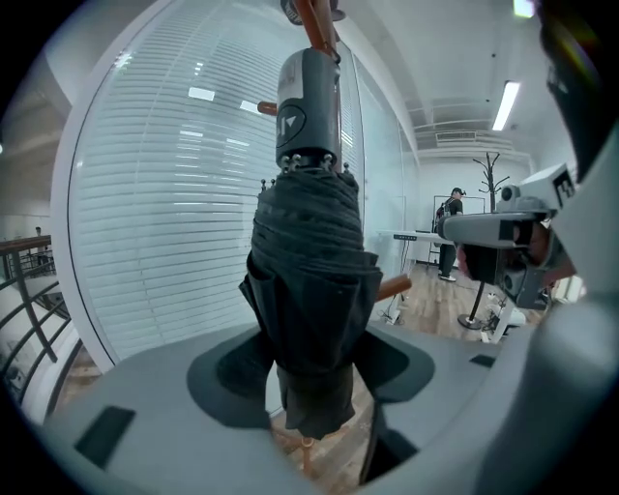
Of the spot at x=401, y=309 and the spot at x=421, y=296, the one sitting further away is the spot at x=421, y=296.
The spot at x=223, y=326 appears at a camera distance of 35.1 centimetres.
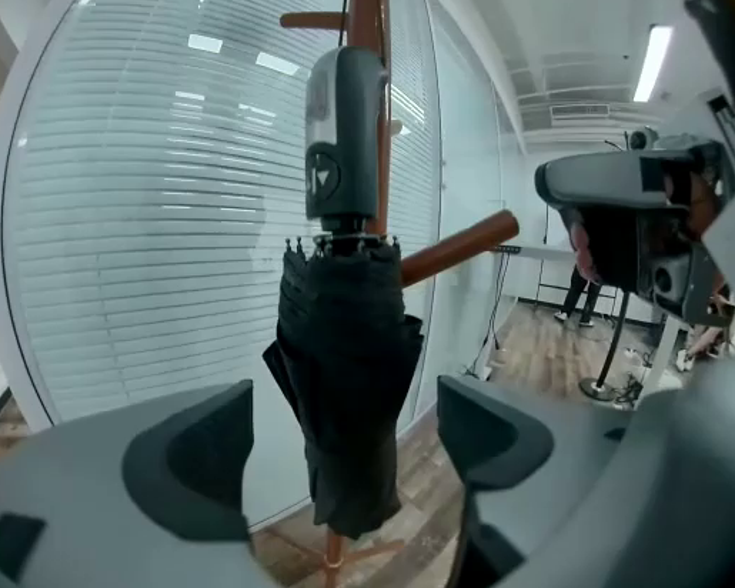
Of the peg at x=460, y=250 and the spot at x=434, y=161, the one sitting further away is the spot at x=434, y=161.
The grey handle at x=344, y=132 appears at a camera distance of 7.4 centimetres.
